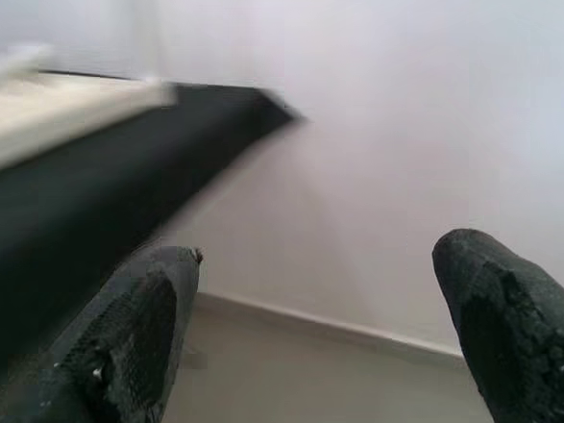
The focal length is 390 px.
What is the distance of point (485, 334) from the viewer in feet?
0.25

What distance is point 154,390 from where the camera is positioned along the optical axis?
0.07 metres

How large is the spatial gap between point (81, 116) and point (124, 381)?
0.55 m

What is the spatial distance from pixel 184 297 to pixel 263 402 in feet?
2.79

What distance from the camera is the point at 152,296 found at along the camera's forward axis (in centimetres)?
7.2

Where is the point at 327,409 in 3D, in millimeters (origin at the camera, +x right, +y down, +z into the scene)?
(97, 424, 833)

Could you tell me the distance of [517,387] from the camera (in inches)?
2.61

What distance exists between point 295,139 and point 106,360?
0.71m

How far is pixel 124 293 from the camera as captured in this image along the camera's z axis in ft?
0.23

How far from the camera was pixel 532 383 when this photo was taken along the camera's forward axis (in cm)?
6.3

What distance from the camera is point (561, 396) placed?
58mm

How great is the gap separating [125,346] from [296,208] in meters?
0.77

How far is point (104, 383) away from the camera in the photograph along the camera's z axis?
0.192 feet

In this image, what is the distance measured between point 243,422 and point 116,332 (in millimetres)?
864

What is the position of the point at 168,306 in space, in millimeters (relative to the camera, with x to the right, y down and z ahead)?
(-23, 19, 80)

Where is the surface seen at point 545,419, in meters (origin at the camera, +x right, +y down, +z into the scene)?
(0.042, 0.033, 0.061)

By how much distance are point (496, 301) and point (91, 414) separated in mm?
71

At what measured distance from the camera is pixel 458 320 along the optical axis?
3.41 inches
